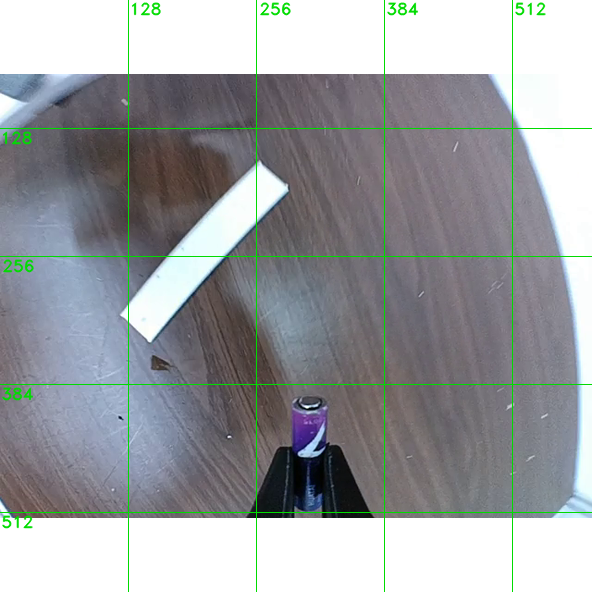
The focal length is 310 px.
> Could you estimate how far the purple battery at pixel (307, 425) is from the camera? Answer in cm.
8.2 cm
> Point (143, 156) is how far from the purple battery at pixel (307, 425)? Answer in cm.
22.1 cm
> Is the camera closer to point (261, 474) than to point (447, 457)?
yes
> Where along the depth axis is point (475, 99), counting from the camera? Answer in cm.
27.2 cm
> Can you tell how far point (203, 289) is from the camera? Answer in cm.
21.4 cm
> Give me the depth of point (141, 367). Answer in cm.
20.4 cm
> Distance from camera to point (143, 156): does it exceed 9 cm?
yes
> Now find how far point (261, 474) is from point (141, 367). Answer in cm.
12.5 cm
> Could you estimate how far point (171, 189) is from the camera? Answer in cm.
20.8 cm
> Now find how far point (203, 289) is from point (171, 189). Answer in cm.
7.8 cm
